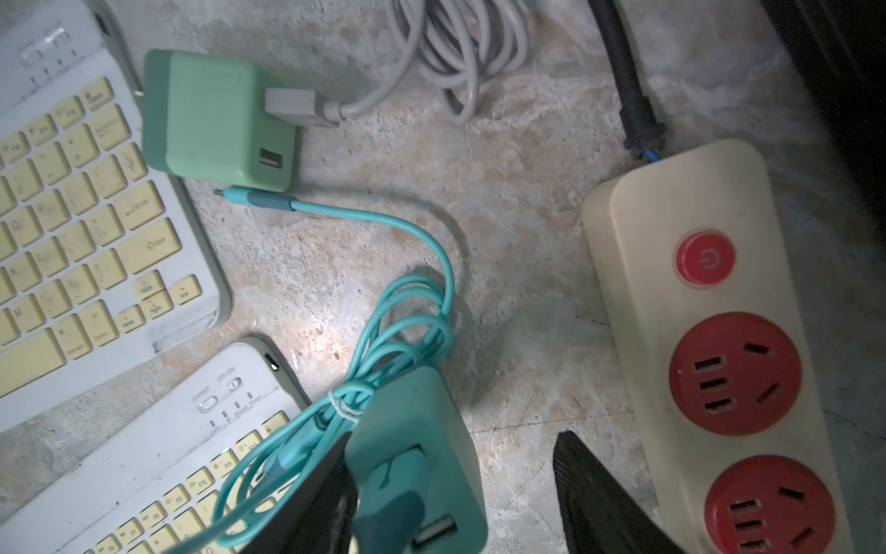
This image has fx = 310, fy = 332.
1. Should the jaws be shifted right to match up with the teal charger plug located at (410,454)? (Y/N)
N
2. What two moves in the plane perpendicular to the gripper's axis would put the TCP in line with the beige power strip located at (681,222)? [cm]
7.0 centimeters right; 5.8 centimeters up
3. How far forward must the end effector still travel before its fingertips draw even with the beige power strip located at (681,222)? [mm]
30 millimeters
